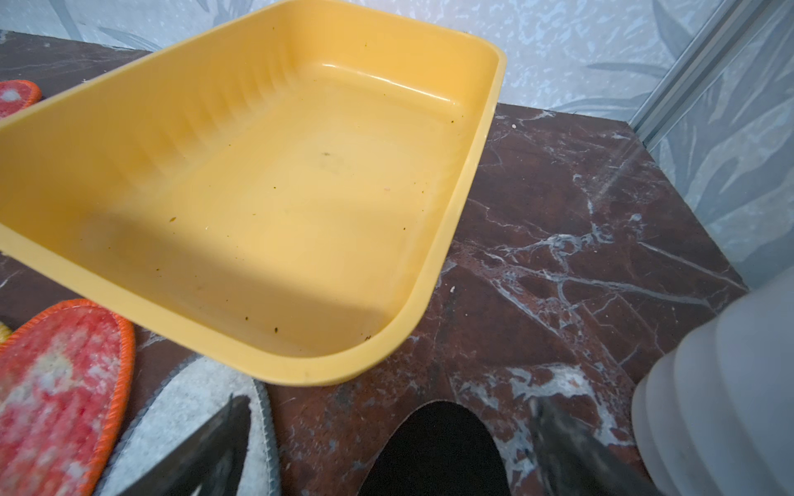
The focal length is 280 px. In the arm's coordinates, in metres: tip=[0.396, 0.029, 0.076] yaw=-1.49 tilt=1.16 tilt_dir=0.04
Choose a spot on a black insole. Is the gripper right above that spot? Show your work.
Black insole: pixel (439, 455)
Going straight down, the gripper lands at: (378, 439)
Error right in the image ≈ 0.030 m
Error up in the image ≈ -0.007 m
Image right, in the arm's axes = (cos(yaw), sin(yaw)) = (cos(-1.49), sin(-1.49)) = (0.081, -0.997)
Image up, in the arm's axes = (-sin(yaw), cos(yaw)) = (0.997, 0.081)
Move = error right × image right + error up × image up = 0.030 × (0.081, -0.997) + (-0.007) × (0.997, 0.081) = (-0.005, -0.030) m
Target = tip + move = (0.396, 0.029) + (-0.005, -0.030) = (0.391, -0.001) m
Length of the move = √((-0.005)² + (-0.030)²) = 0.030 m
Lined up (within 0.02 m)? 0.030 ≥ 0.02, so no
